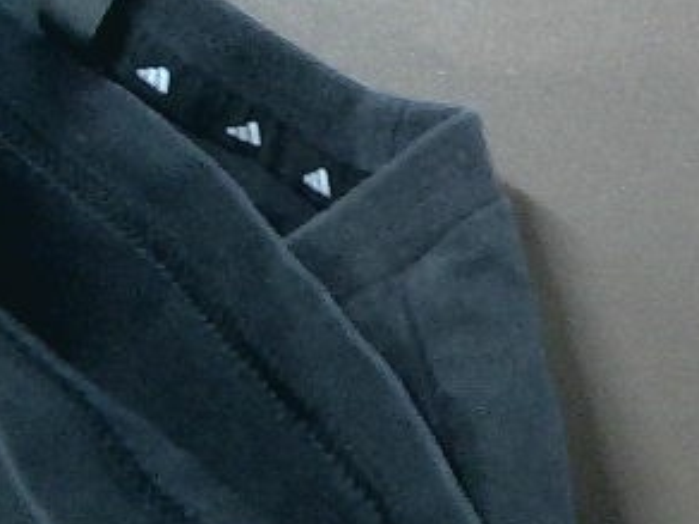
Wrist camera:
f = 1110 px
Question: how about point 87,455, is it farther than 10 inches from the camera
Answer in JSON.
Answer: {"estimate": false}

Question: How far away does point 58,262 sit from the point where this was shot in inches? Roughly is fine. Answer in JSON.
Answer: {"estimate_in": 8}

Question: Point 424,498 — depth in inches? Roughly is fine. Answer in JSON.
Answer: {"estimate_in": 7}

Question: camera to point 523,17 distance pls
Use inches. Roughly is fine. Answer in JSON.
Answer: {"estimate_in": 8}

